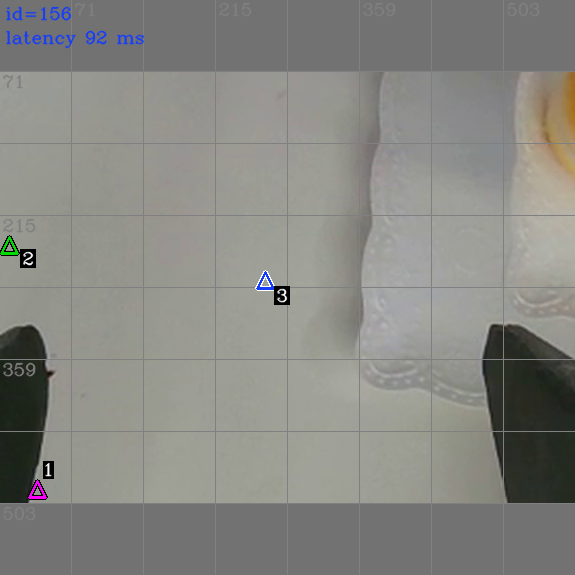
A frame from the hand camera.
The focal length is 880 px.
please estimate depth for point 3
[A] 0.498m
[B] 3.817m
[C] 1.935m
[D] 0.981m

A

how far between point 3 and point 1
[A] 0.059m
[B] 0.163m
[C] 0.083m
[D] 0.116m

B

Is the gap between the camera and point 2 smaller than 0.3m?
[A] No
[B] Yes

A

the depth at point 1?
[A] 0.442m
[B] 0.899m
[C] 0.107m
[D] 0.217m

A

